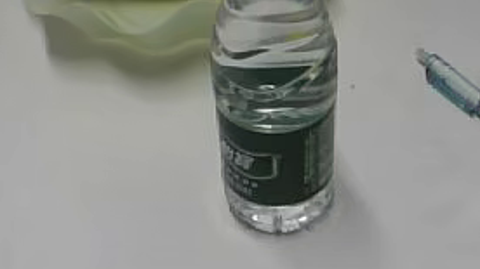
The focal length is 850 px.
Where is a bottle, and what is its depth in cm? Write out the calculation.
Position in the image: (277, 84)
Edges: (211, 66), (336, 66)
Apparent span = 336 - 211 = 125 px
True span ≈ 5.4 cm
Depth = focal length · true span / apparent span = 850 · 5.4 / 125 = 36.7 cm
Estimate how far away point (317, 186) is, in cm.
41.5
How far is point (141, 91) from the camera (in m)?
0.529
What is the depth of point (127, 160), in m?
0.488
